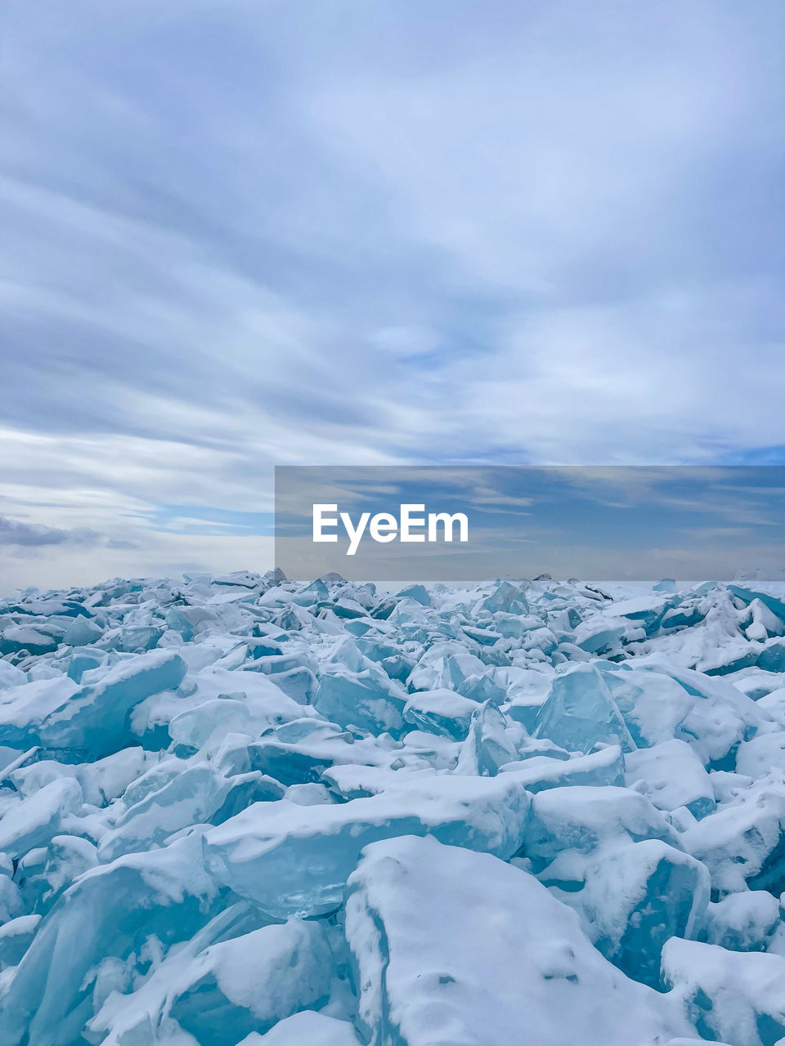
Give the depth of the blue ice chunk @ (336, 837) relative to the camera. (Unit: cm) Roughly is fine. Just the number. 240
